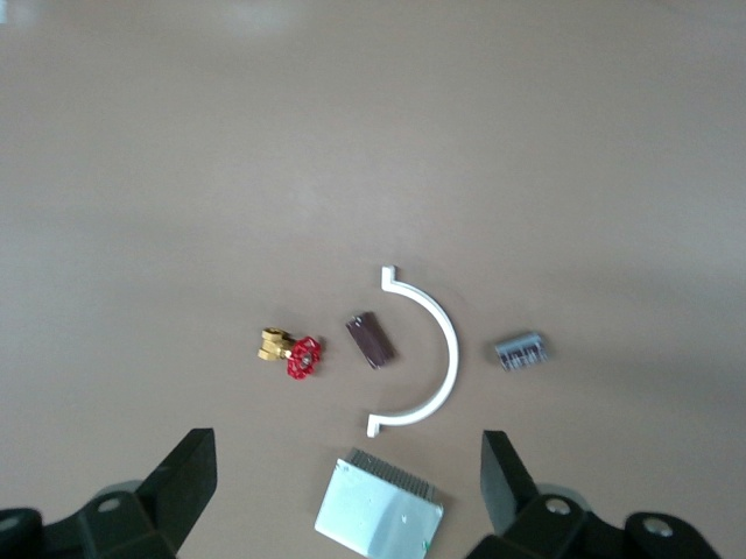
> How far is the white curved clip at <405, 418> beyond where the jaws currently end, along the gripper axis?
about 338 mm
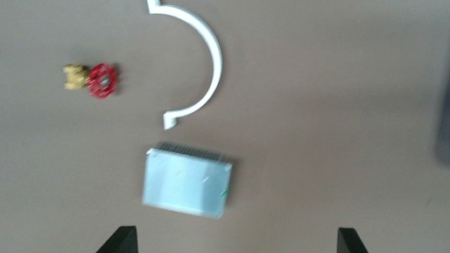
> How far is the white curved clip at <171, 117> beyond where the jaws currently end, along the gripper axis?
about 359 mm
